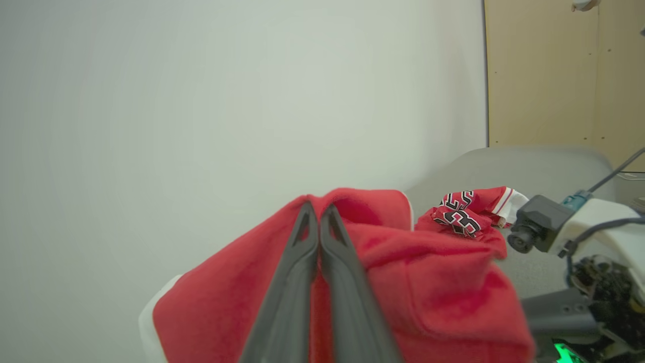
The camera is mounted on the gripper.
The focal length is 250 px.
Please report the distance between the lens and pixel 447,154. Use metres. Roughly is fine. 1.48m
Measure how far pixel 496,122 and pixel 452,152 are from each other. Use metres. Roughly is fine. 0.36m
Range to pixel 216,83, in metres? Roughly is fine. 0.66m
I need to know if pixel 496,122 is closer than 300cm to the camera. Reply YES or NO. YES
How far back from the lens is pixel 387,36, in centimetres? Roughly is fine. 103cm
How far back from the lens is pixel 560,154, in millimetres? 944mm
